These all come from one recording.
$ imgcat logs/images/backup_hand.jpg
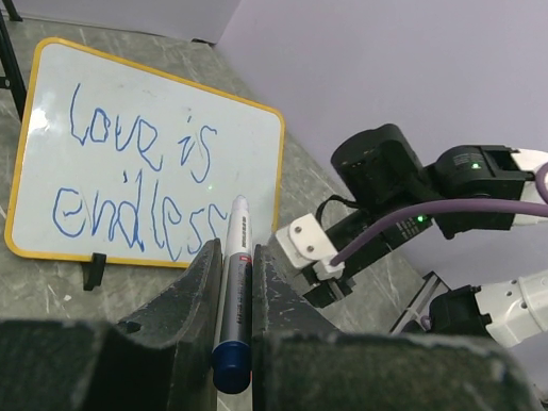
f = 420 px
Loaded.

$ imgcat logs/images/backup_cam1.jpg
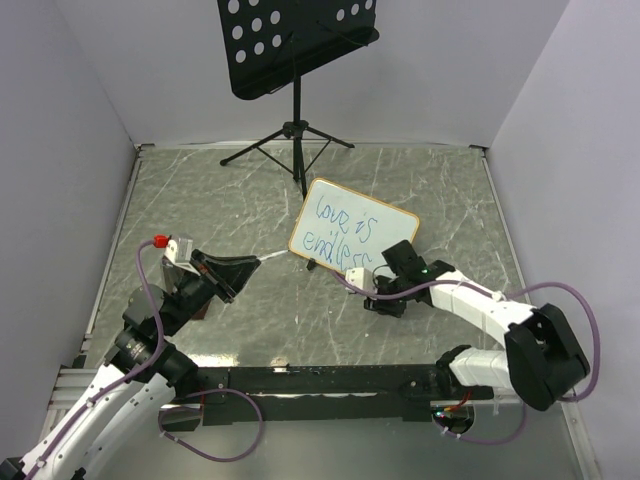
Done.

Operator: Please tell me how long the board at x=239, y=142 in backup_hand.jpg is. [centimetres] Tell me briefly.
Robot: The maximum extent of the board at x=239, y=142 in backup_hand.jpg is roughly 30.1 centimeters.
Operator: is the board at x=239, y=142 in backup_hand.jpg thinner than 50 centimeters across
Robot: yes
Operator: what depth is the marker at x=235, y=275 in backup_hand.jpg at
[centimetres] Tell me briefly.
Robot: Measured from the camera, the marker at x=235, y=275 in backup_hand.jpg is 12.8 centimeters away.
